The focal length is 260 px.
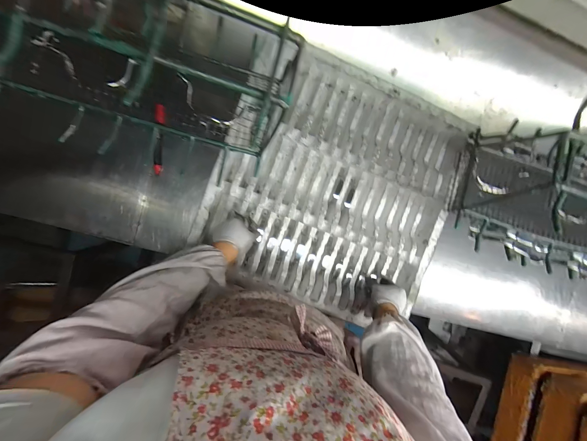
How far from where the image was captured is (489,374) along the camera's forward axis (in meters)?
1.093

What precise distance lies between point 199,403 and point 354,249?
0.522 m

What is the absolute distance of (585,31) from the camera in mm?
756

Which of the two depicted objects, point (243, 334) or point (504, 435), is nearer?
point (243, 334)

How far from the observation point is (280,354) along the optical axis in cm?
23.6

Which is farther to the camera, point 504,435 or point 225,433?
point 504,435

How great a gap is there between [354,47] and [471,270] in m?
0.687

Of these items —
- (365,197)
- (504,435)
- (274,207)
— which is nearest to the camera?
(274,207)

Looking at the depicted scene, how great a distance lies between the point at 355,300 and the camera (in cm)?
62.3

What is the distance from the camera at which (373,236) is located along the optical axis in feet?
1.990

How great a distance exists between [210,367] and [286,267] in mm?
399

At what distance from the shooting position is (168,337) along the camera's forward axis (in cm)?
38.1

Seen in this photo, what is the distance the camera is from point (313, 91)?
62.4 centimetres

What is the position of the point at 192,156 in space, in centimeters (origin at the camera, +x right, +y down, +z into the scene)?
(-23.6, -15.0, 61.5)

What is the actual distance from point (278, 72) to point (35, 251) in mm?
711

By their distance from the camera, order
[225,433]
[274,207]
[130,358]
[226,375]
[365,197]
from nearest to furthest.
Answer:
[225,433] → [226,375] → [130,358] → [274,207] → [365,197]

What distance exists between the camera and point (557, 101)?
0.753 meters

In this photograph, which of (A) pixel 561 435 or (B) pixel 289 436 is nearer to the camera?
(B) pixel 289 436

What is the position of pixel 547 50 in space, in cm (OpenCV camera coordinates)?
(70.7, -47.3, 73.2)

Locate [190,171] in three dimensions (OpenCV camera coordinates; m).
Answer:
(-0.243, -0.115, 0.622)

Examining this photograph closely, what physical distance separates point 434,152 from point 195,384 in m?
0.689

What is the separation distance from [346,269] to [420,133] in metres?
0.376

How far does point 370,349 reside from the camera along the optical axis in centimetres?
46.2
